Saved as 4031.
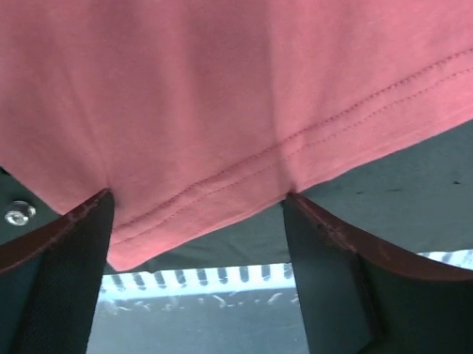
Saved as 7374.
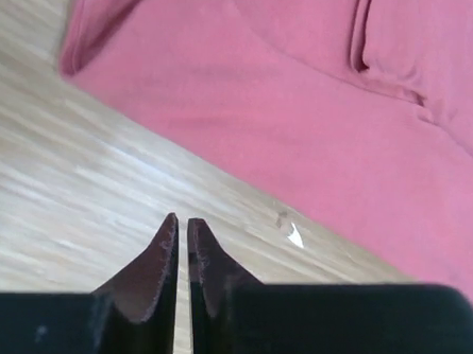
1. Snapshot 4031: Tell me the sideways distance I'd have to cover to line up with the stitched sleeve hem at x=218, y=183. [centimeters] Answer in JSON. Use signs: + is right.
{"right_cm": 0.7}
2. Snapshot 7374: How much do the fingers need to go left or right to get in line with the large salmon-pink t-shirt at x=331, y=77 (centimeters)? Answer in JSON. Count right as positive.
{"right_cm": 9.8}
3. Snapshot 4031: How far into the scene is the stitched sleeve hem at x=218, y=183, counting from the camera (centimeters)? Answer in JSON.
{"estimate_cm": 14.6}
